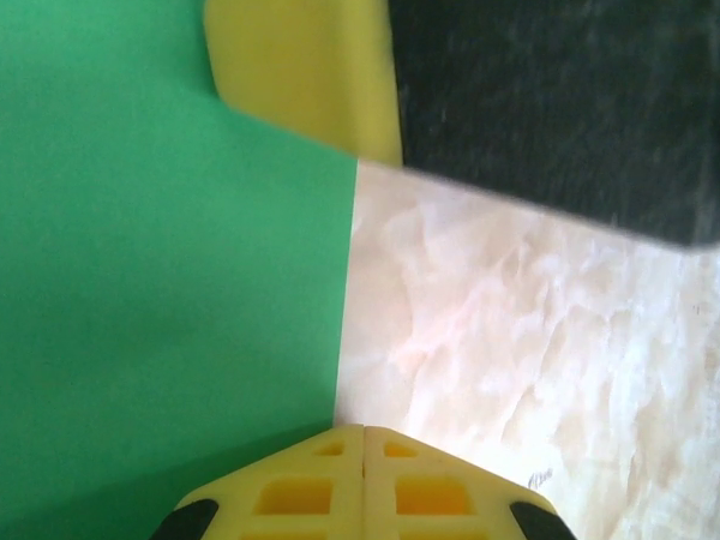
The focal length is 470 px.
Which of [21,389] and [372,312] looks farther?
[372,312]

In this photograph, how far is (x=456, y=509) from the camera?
71 mm

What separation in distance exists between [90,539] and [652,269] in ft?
0.67

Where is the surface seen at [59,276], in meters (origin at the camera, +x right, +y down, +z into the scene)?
(-0.040, 0.001, 0.062)

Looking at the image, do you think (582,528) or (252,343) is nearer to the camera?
(252,343)

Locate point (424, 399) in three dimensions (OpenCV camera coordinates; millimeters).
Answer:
(15, 30, 108)

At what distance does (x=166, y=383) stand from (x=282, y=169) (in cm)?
4.0

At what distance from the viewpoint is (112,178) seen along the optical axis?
0.07m

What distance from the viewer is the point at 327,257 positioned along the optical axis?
0.09 metres

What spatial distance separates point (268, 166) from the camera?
81 millimetres

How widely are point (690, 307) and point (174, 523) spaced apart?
24.5 cm

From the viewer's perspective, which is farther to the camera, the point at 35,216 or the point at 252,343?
the point at 252,343

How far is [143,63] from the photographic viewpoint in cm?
6.8

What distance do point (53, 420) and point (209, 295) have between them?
0.088ft

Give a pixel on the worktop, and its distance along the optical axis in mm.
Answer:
(525, 347), 134 mm

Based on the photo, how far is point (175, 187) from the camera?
7.1cm

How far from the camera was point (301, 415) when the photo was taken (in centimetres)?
8.8

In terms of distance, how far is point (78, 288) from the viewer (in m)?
0.06
